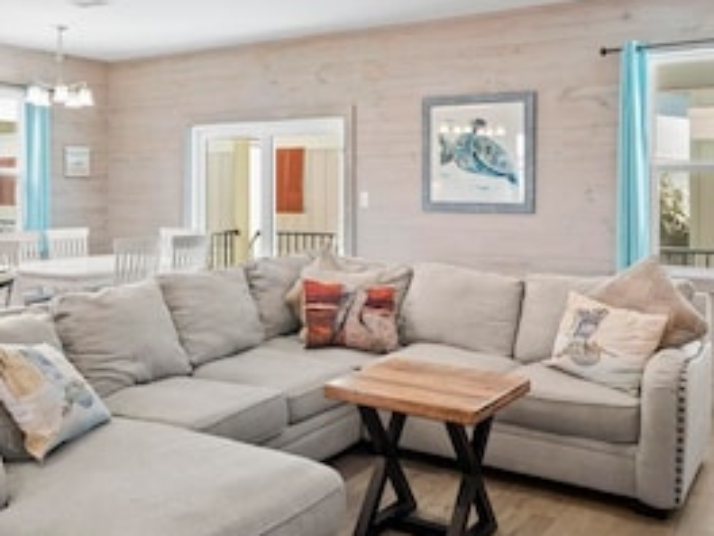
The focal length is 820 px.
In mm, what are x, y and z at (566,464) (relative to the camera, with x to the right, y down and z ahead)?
(891, 833, 3782)

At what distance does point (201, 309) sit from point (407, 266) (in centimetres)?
136

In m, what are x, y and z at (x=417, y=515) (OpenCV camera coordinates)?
(0.23, 0.98, 3.47)

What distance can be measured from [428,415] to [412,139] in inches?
147

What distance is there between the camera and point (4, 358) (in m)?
2.56

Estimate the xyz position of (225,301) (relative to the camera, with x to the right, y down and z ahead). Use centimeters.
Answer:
(-69, 17, 426)

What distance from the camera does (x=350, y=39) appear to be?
21.8 ft

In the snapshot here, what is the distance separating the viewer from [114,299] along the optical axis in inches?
139

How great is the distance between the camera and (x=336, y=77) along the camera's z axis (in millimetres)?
6756

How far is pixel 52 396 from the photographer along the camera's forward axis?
8.55ft

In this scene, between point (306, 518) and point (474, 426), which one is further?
point (474, 426)

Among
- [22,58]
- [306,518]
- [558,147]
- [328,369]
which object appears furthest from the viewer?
[22,58]

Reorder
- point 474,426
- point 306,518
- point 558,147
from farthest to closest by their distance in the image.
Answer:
1. point 558,147
2. point 474,426
3. point 306,518

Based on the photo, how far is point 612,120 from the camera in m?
5.60

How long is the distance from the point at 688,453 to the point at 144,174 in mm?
5738

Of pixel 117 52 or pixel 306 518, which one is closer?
pixel 306 518

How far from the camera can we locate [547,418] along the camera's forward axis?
3789mm

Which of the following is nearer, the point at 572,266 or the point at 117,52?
the point at 572,266

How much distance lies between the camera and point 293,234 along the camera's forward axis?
7421mm

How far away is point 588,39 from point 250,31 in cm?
263

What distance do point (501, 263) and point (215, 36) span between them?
3.00m

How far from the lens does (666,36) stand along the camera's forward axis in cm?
539

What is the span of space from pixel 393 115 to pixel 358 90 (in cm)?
40
